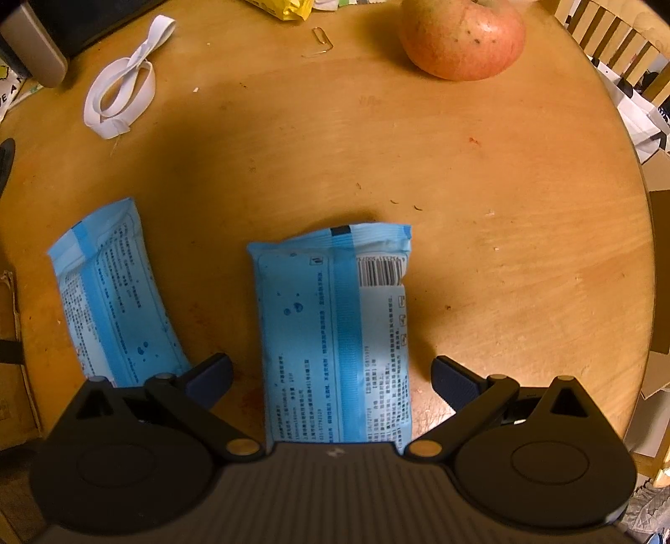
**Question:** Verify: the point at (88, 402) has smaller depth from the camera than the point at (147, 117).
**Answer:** Yes

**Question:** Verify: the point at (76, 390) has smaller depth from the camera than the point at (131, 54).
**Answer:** Yes

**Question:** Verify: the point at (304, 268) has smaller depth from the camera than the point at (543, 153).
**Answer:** Yes

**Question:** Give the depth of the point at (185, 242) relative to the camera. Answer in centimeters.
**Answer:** 15.3 cm

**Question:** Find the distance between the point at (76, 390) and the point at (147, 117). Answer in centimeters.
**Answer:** 18.9 cm

